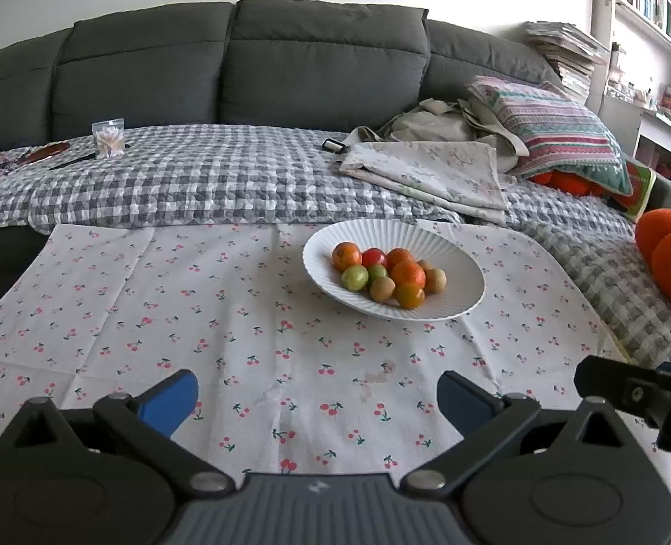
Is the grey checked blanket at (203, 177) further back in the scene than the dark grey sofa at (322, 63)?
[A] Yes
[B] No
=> B
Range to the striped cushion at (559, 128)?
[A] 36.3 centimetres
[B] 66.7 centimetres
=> B
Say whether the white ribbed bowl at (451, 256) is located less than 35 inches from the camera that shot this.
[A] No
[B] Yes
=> B
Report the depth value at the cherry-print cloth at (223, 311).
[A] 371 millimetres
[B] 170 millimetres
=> A
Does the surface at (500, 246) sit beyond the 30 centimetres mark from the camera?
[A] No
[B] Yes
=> B
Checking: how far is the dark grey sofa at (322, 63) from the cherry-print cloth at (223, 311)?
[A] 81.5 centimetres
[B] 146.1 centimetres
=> A
